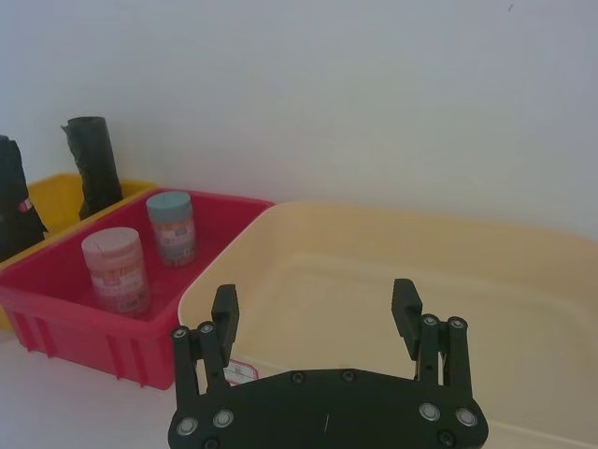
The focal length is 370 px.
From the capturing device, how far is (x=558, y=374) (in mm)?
312

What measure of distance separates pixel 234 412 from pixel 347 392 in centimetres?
3.4

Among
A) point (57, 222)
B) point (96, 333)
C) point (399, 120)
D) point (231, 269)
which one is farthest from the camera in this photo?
point (57, 222)

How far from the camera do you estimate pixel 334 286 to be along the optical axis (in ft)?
1.38

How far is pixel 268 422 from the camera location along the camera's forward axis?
102 mm

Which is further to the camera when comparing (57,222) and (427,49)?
(57,222)

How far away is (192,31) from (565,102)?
0.40 meters

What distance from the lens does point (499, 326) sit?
1.183 feet

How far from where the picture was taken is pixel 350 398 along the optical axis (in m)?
0.11

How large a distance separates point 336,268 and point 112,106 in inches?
14.68

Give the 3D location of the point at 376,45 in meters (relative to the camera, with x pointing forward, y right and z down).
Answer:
(0.359, 0.074, -0.176)

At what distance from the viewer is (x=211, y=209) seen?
1.561 ft

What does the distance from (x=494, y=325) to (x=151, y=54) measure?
0.49 meters

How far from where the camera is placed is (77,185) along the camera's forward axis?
0.55m

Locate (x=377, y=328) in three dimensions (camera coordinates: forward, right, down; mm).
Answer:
(363, 76, 103)

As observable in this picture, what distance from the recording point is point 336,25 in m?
0.36

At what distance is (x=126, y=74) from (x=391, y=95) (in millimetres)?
337

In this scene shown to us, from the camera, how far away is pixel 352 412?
103 millimetres

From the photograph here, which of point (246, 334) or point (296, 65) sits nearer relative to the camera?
point (246, 334)

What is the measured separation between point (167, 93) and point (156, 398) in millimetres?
355

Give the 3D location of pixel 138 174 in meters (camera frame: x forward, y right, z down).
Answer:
(0.532, -0.236, -0.073)

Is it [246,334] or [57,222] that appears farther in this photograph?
[57,222]

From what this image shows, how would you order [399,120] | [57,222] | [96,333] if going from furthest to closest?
[57,222]
[399,120]
[96,333]
